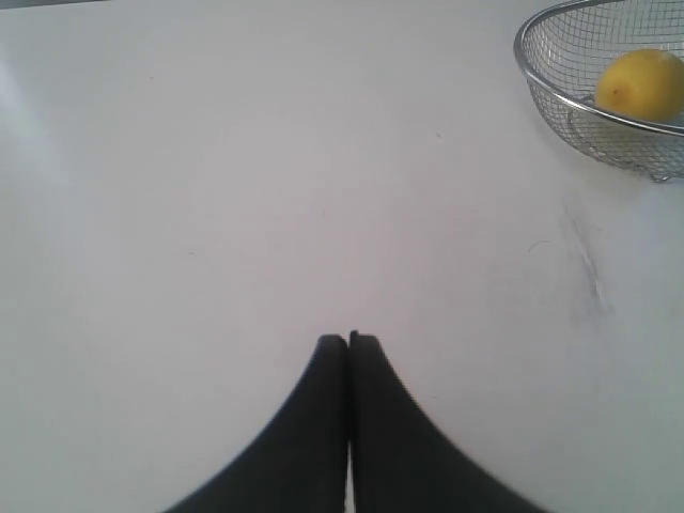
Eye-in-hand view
Operator: Estimate the distance from the camera to the lemon at 641,87. Round it.
Robot: 35 centimetres
Operator: Which sits closer to the camera, the spot at pixel 495,145 or the basket at 533,80, in this frame?
Robot: the basket at 533,80
Operator: Let me know whether the spot at pixel 271,408 is farther from the camera than 14 centimetres. (Y/N)
Robot: Y
Operator: Order the spot at pixel 357,88 and the spot at pixel 296,282 by distance to the camera: which is closest?
Robot: the spot at pixel 296,282
Operator: Could you work out the distance between the lemon at 641,87 and the basket at 533,80? Round it.
Robot: 7 centimetres
Operator: distance from camera to the spot at pixel 251,452? Round it.
Robot: 7 centimetres
